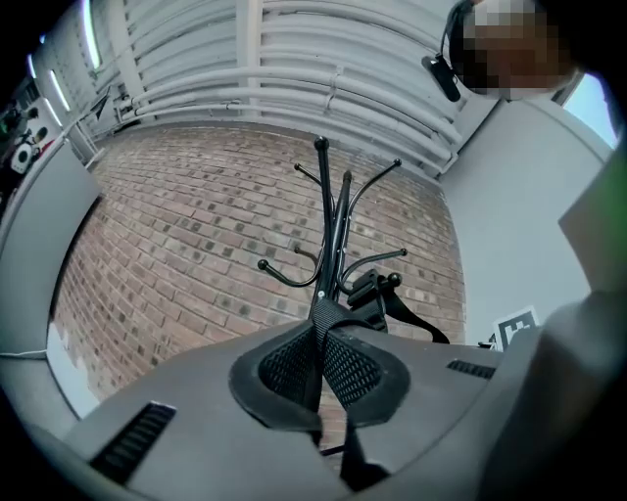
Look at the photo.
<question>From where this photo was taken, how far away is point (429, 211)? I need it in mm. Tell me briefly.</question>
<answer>Measured from the camera, point (429, 211) is 859 mm away.</answer>
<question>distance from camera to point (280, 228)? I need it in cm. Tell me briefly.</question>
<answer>The estimated depth of point (280, 228) from the camera is 61.1 cm.</answer>
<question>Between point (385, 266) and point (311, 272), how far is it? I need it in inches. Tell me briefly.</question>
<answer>distance from point (311, 272) to point (385, 266) is roughly 13.4 in</answer>
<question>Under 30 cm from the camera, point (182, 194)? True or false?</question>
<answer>False.</answer>
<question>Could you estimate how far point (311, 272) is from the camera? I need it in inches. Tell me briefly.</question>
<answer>The camera sees point (311, 272) at a depth of 21.9 in.</answer>
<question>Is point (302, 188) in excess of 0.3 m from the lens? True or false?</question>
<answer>True.</answer>
